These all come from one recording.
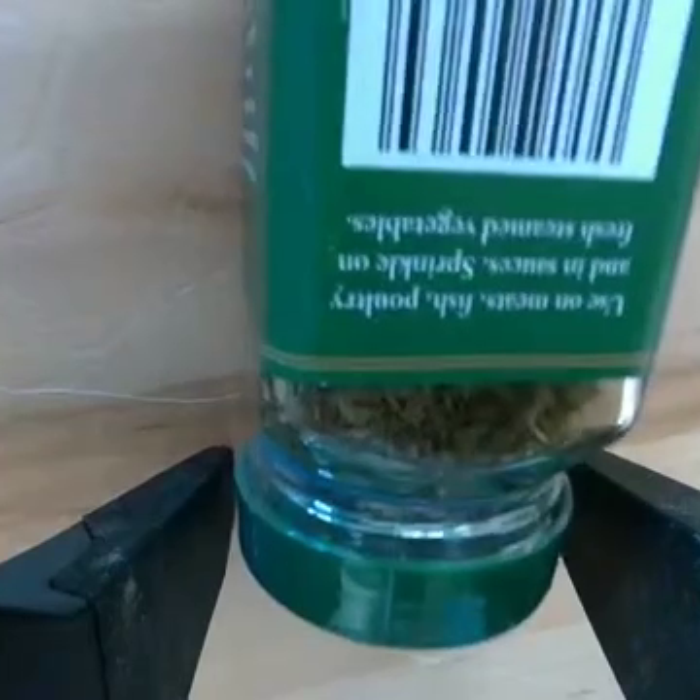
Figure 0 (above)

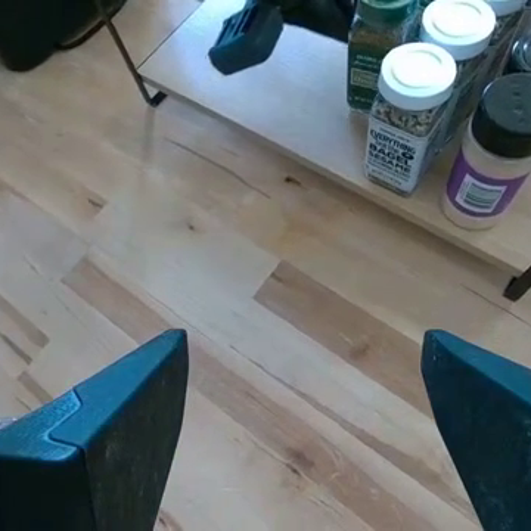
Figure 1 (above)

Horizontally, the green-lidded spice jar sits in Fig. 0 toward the right.
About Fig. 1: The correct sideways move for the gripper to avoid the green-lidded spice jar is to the left.
